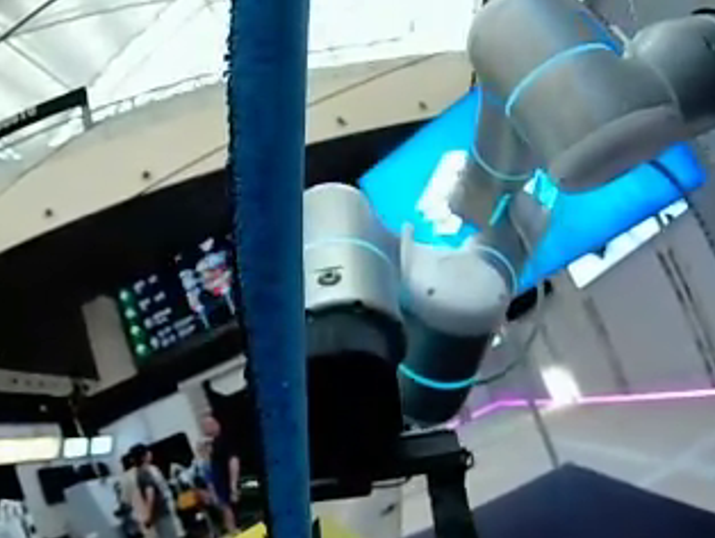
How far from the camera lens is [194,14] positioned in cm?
456.3

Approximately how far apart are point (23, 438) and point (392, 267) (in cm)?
790.7

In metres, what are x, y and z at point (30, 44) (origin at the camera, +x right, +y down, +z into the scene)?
(-3.349, -2.579, 3.898)

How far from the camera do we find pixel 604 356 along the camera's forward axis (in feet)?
14.530

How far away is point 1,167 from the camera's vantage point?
491.4 centimetres

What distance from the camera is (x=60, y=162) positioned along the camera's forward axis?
527.8 cm

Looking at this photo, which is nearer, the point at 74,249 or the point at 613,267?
the point at 613,267

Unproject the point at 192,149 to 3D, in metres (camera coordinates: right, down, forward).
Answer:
(-2.078, -1.592, 5.847)

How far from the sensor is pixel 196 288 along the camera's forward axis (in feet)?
23.951

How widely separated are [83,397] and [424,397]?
7.913 metres

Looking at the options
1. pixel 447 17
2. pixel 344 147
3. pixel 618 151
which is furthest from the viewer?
pixel 344 147

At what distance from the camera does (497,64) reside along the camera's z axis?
0.386 meters

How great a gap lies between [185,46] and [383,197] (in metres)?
4.542

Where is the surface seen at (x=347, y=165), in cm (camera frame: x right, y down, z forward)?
(-12.8, -150.9, 690.8)

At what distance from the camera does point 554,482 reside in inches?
32.91

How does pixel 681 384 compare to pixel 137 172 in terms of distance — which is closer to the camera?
pixel 681 384

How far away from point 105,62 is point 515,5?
5.727 metres

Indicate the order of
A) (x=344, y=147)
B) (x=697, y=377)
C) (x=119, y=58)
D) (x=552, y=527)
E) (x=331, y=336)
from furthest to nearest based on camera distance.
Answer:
(x=344, y=147) → (x=119, y=58) → (x=697, y=377) → (x=552, y=527) → (x=331, y=336)

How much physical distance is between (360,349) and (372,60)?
6.139 m

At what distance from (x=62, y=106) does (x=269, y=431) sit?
6217 mm

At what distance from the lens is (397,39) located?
5.428 meters

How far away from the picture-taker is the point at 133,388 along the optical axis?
22.786 feet
